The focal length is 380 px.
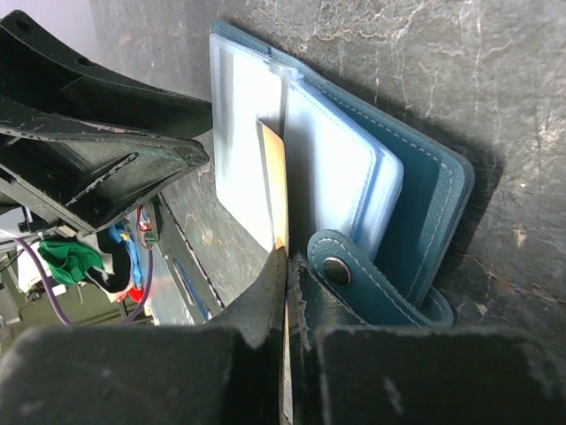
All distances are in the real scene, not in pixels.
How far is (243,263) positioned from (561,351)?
0.20 m

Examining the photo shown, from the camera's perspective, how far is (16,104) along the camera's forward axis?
0.18 metres

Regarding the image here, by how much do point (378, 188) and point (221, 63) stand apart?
0.13 meters

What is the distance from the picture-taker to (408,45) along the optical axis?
9.9 centimetres

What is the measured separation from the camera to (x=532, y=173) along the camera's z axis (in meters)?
0.08

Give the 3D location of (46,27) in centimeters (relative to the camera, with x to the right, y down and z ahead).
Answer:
(-39.7, -31.0, 64.7)

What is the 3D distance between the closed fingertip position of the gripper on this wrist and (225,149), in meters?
0.09

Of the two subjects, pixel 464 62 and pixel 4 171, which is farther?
pixel 4 171

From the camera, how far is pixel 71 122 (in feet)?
0.60

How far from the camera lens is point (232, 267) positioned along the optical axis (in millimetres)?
284

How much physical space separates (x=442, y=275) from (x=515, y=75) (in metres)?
0.06

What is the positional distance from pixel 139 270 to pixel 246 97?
85.6cm

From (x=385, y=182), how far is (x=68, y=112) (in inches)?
7.84

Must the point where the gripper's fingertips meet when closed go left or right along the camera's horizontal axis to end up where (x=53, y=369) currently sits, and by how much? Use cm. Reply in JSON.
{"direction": "left", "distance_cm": 2.1}

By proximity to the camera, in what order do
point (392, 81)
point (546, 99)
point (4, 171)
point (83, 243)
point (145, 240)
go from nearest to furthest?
point (546, 99) < point (392, 81) < point (4, 171) < point (145, 240) < point (83, 243)

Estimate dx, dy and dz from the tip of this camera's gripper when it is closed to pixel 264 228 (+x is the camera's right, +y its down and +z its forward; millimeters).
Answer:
(-11, -9, 46)

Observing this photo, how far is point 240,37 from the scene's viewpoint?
17.8 cm

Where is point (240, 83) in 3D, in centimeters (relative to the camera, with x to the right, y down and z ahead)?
(-2.1, -6.4, 19.1)

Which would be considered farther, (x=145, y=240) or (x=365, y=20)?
(x=145, y=240)

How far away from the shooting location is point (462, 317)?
0.346ft

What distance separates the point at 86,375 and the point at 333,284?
0.10m

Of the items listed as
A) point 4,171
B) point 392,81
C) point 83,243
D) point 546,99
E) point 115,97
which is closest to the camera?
point 546,99

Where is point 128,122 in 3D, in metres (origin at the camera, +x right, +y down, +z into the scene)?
(-0.091, -0.053, 0.227)

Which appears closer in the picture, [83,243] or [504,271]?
[504,271]

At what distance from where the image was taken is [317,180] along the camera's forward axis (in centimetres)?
14.0

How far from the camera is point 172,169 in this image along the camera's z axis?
202 mm

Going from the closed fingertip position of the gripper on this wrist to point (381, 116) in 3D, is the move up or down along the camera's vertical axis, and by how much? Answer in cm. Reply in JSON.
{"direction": "up", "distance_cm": 4.5}
